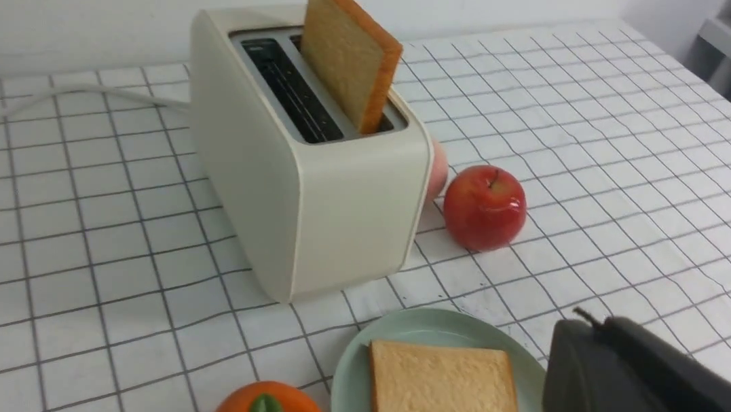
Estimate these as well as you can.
Query: How far away from the viewer does the surface at [34, 115] sit? No need to be exact.
Result: The estimated depth of the surface at [34, 115] from the camera is 25 inches.
Query: Out of the surface at [461, 259] and the surface at [630, 219], which one is the farther away?
Result: For the surface at [461, 259] versus the surface at [630, 219], the deeper object is the surface at [630, 219].
Query: How far does the surface at [630, 219] sit from the surface at [34, 115]? No need to be exact.
Result: The direct distance between the surface at [34, 115] and the surface at [630, 219] works out to 26 inches.
Query: Tell me: the surface at [554, 13] or the surface at [470, 397], which is nearer the camera?
Result: Of the two, the surface at [554, 13] and the surface at [470, 397], the one nearest the camera is the surface at [470, 397].
